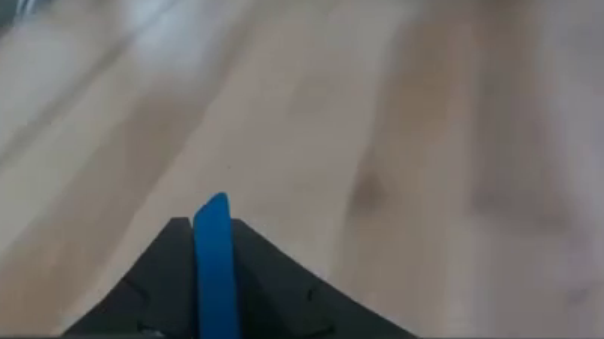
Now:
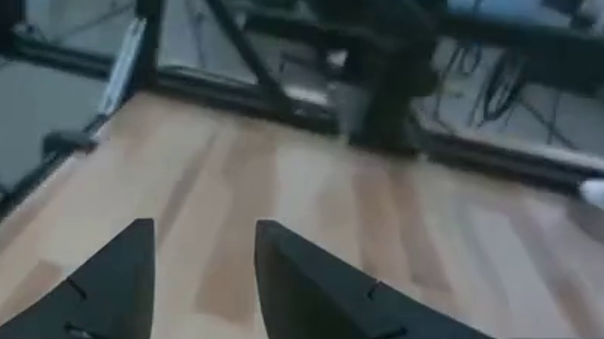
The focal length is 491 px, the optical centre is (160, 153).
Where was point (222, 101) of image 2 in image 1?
out of view
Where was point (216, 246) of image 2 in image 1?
[68, 186]
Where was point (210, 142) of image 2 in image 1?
[158, 13]
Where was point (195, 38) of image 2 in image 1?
out of view
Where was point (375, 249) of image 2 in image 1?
[406, 149]
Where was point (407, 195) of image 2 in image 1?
[514, 28]
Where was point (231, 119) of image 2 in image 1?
out of view
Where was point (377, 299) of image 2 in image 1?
on the gripper
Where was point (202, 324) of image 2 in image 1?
out of view
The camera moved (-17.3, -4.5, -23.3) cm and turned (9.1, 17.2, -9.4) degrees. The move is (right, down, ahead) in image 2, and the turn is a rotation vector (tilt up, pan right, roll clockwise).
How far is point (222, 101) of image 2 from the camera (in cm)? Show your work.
Same point in image 1: out of view, so can't triangulate
Depth ≈ 73.2 cm
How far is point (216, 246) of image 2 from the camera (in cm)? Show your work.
Same point in image 1: (68, 186)
Lens distortion: small
With the camera's turn undone = (68, 186) rotated by (-9.1, -17.2, 9.4) degrees = (-115, 243)
Disparity in x = -115 − 216 = -331 px
Pixels from centre = -115 − 160 = -275 px
Depth = (focal length × move right − pixels from centre × move ahead) / disparity = (491 × (-17.3) − (-275) × (-23.3)) / (-331) = (-8494.3 − 6407.5) / (-331) = -14901.8 / (-331) = 45.0 cm
